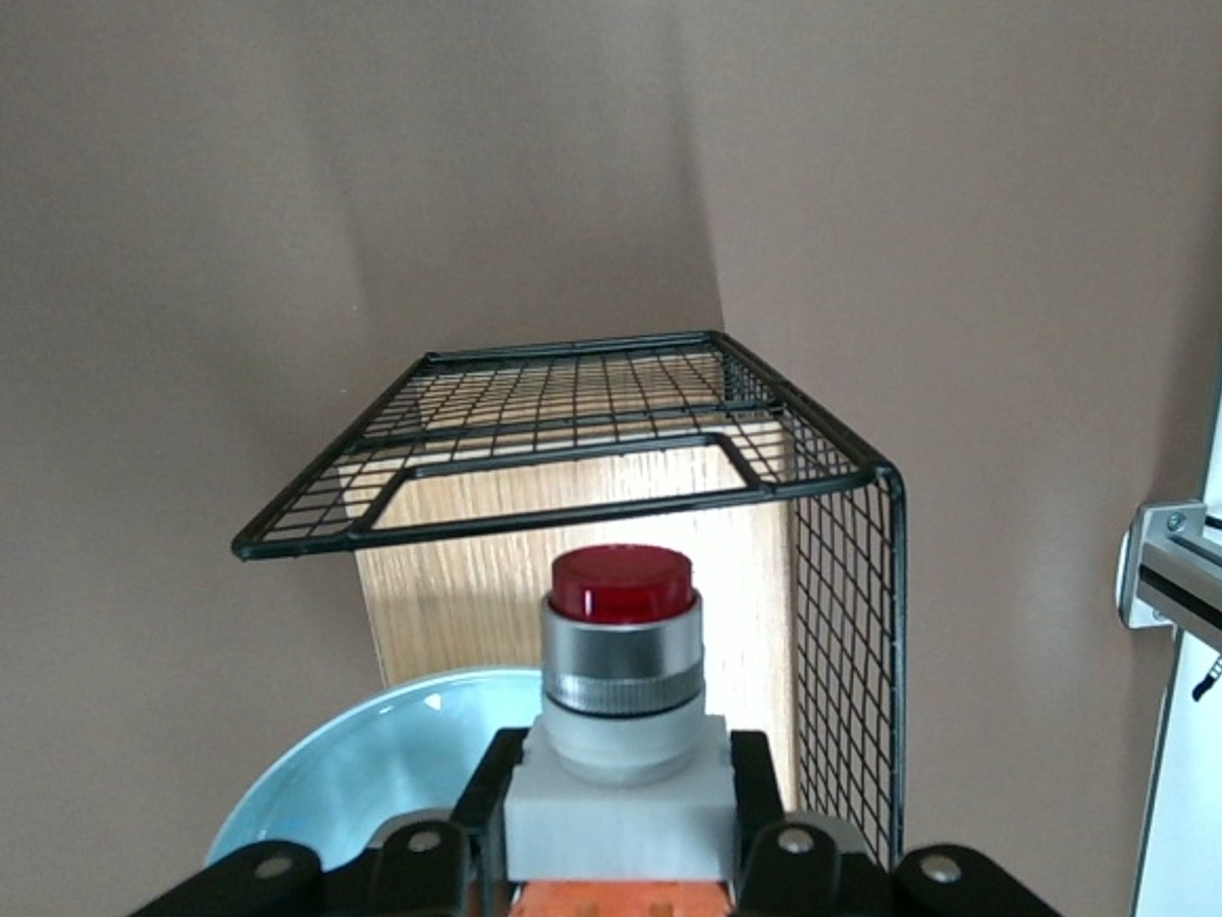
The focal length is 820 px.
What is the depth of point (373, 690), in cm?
46.8
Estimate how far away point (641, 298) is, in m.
0.42
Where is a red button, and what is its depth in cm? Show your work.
Location: (616, 582)
Endpoints: (553, 583), (690, 583)
Span in pixels = 690 − 553 = 137 px
True span ≈ 2.2 cm
Distance from the camera = focal length × true span / span in pixels = 820 × 2.2 / 137 = 13.2 cm
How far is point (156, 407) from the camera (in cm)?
40.5
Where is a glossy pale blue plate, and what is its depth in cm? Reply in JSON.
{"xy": [395, 755], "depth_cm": 26.2}
